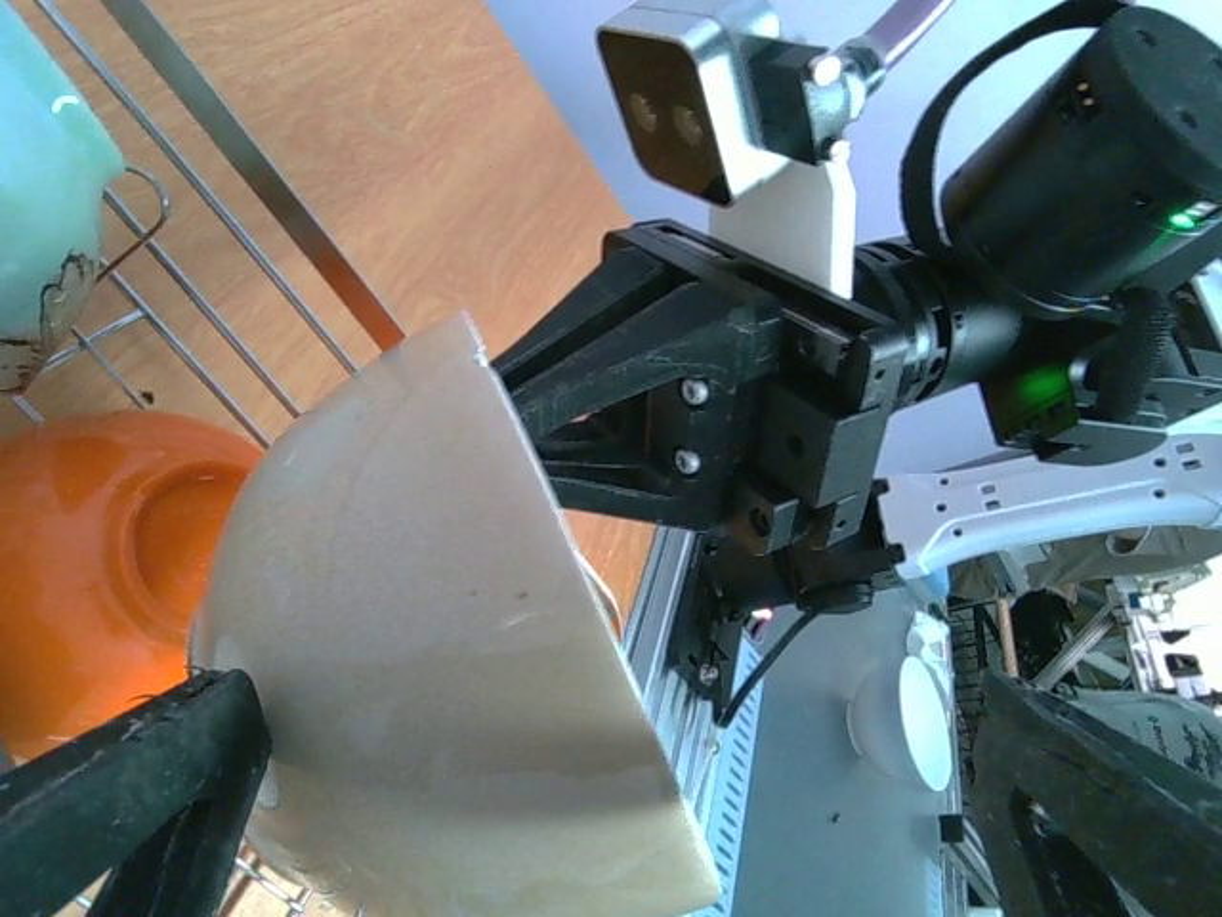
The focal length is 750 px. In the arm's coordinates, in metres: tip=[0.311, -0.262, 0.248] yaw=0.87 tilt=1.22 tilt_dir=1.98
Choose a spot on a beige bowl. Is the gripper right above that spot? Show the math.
Beige bowl: pixel (438, 631)
Spot straight below the gripper: (6, 819)
Offset right in the picture ≈ -0.022 m (as if seen from straight overhead; perspective puts the point's pixel right of the landing spot)
Offset up in the picture ≈ 0.008 m
Picture right, in the arm's axes = (cos(yaw), sin(yaw)) = (cos(0.87), sin(0.87)) = (0.645, 0.764)
Picture up, in the arm's axes = (-sin(yaw), cos(yaw)) = (-0.764, 0.645)
Move = offset right × picture right + offset up × picture up = -0.022 × (0.645, 0.764) + 0.008 × (-0.764, 0.645) = (-0.020, -0.012) m
Target = tip + move = (0.311, -0.262) + (-0.020, -0.012) = (0.291, -0.274) m
Length of the move = √((-0.020)² + (-0.012)²) = 0.023 m
Lined up (within 0.02 m)? 0.023 ≥ 0.02, so no
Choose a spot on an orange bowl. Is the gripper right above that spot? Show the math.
Orange bowl: pixel (96, 554)
Spot straight below the gripper: (6, 819)
Offset right in the picture ≈ -0.023 m (as if seen from straight overhead; perspective puts the point's pixel right of the landing spot)
Offset up in the picture ≈ 0.058 m
Picture right, in the arm's axes = (cos(yaw), sin(yaw)) = (cos(0.87), sin(0.87)) = (0.645, 0.764)
Picture up, in the arm's axes = (-sin(yaw), cos(yaw)) = (-0.764, 0.645)
Move = offset right × picture right + offset up × picture up = -0.023 × (0.645, 0.764) + 0.058 × (-0.764, 0.645) = (-0.059, 0.020) m
Target = tip + move = (0.311, -0.262) + (-0.059, 0.020) = (0.252, -0.242) m
Length of the move = √((-0.059)² + 0.020²) = 0.062 m
Lined up (within 0.02 m)? 0.062 ≥ 0.02, so no
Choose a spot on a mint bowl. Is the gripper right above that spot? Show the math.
Mint bowl: pixel (41, 172)
Spot straight below the gripper: (6, 819)
Offset right in the picture ≈ -0.074 m (as if seen from straight overhead; perspective puts the point's pixel right of the landing spot)
Offset up in the picture ≈ 0.128 m
Picture right, in the arm's axes = (cos(yaw), sin(yaw)) = (cos(0.87), sin(0.87)) = (0.645, 0.764)
Picture up, in the arm's axes = (-sin(yaw), cos(yaw)) = (-0.764, 0.645)
Move = offset right × picture right + offset up × picture up = -0.074 × (0.645, 0.764) + 0.128 × (-0.764, 0.645) = (-0.146, 0.026) m
Target = tip + move = (0.311, -0.262) + (-0.146, 0.026) = (0.165, -0.236) m
Length of the move = √((-0.146)² + 0.026²) = 0.148 m
Lined up (within 0.02 m)? 0.148 ≥ 0.02, so no
